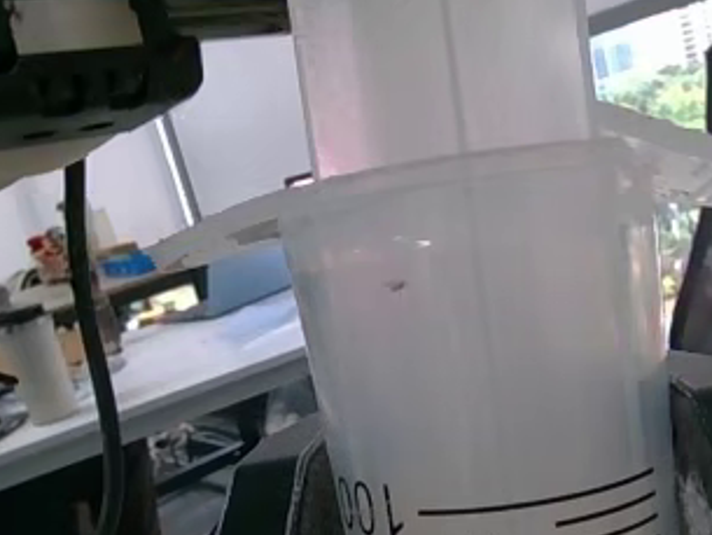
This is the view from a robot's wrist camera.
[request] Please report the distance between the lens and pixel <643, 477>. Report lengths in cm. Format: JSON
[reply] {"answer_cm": 7.8}
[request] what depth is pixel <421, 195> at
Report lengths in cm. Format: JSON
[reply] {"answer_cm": 7.5}
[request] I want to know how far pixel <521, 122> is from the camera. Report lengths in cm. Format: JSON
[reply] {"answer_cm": 8.0}
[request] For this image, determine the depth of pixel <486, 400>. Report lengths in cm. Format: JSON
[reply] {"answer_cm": 7.5}
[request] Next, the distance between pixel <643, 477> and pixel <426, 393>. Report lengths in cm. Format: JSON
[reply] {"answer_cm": 2.1}
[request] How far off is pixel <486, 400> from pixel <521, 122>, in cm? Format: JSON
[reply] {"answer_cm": 2.4}
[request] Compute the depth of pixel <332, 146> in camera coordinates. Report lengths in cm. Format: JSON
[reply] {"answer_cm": 8.5}
